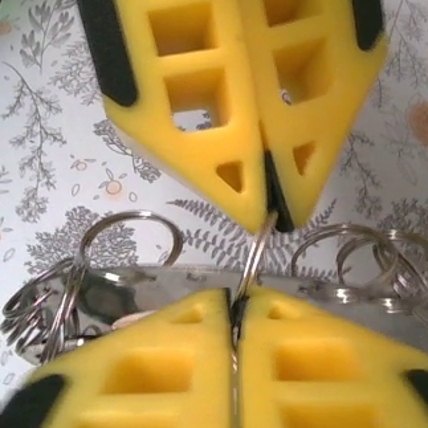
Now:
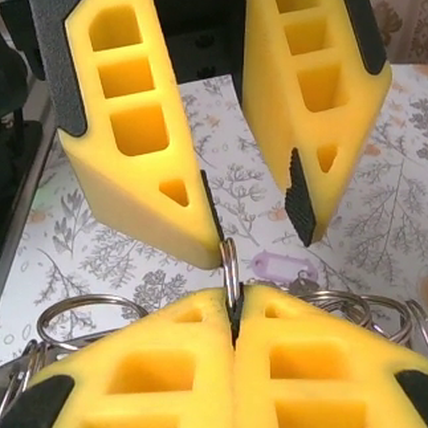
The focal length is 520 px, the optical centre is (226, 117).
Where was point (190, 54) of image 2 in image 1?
moved
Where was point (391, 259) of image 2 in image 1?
[382, 85]
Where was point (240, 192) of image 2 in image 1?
hidden
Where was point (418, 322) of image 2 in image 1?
[402, 149]
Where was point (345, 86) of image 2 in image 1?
moved
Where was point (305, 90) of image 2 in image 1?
moved
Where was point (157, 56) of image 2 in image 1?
moved
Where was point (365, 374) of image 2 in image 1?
on the gripper
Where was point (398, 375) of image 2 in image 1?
on the gripper
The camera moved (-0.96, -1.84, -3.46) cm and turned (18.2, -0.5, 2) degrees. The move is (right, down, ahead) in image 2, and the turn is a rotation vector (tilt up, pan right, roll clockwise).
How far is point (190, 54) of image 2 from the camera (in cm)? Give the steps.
In image 1: it moved, so can't triangulate
Depth by eye ≈ 16.6 cm
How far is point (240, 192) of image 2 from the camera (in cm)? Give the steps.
In image 1: hidden, so can't triangulate
Depth by eye ≈ 46.0 cm
